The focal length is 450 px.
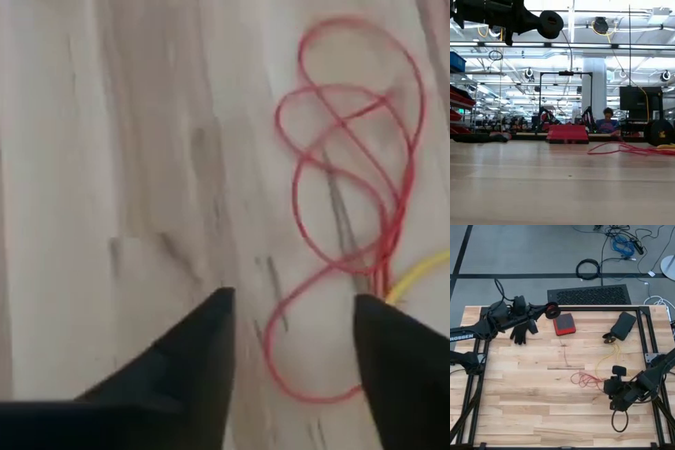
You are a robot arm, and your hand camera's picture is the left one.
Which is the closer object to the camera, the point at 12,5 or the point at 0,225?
the point at 0,225

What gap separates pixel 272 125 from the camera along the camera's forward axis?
22.3 centimetres

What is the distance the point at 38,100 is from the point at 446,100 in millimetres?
208

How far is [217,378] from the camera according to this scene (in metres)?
0.078

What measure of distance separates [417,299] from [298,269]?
5.9cm

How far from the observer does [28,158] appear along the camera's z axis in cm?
21.4

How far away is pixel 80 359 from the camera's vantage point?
194 millimetres

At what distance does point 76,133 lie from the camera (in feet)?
0.715

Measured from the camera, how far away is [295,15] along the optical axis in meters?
0.238

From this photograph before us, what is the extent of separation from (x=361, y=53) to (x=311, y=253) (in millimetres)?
113

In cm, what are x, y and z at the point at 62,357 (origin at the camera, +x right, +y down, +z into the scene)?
(-6.9, 5.7, 19.4)

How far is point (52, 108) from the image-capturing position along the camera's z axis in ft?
0.723

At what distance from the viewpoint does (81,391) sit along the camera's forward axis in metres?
0.190

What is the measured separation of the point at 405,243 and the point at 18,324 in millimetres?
180

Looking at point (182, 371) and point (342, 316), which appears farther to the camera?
point (342, 316)

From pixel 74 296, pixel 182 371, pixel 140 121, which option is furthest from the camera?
pixel 140 121

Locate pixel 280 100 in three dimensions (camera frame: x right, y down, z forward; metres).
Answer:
(0.029, -0.063, 0.226)

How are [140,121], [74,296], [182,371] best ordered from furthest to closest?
[140,121], [74,296], [182,371]

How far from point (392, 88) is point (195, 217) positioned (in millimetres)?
125

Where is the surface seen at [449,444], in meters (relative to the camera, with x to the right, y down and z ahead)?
(0.033, 0.032, 0.061)

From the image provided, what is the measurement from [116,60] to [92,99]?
0.93 inches

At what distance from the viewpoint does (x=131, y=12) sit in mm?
234

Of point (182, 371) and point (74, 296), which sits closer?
point (182, 371)
